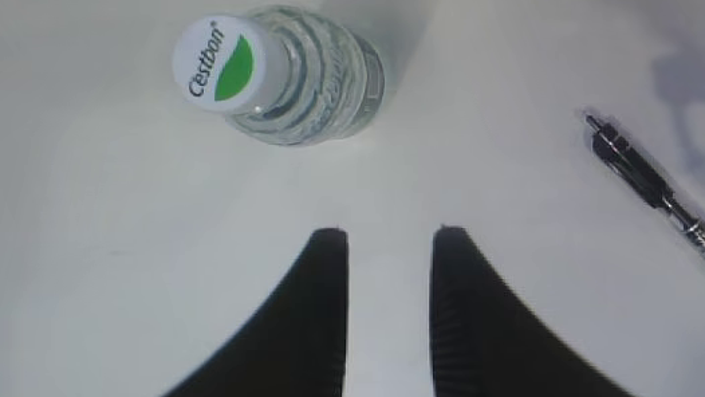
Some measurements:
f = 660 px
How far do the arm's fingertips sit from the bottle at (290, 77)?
4.5 in
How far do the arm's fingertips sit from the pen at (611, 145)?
10.0 in
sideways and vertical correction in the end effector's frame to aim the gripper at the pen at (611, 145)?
4.7 in right and 2.8 in down
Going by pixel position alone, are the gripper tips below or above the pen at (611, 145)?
below
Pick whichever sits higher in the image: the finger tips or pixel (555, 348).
the finger tips
